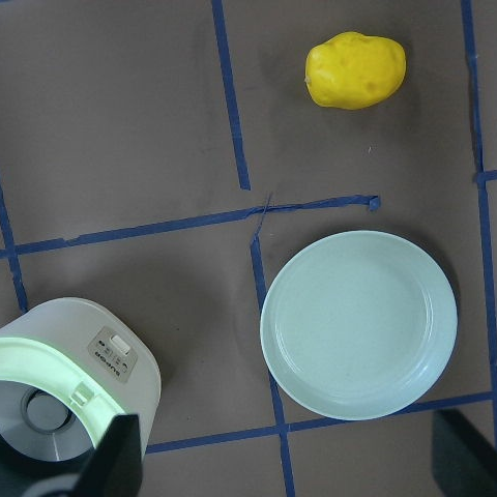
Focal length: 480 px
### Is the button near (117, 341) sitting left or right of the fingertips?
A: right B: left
B

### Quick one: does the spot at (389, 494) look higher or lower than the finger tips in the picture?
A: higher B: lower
B

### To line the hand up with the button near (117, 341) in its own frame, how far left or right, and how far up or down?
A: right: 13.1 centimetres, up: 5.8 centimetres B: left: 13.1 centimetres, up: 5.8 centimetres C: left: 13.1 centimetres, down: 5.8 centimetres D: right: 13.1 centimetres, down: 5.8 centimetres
C

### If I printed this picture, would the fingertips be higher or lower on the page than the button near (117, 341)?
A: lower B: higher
A

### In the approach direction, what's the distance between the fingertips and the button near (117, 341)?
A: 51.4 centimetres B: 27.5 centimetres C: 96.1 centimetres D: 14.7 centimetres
B

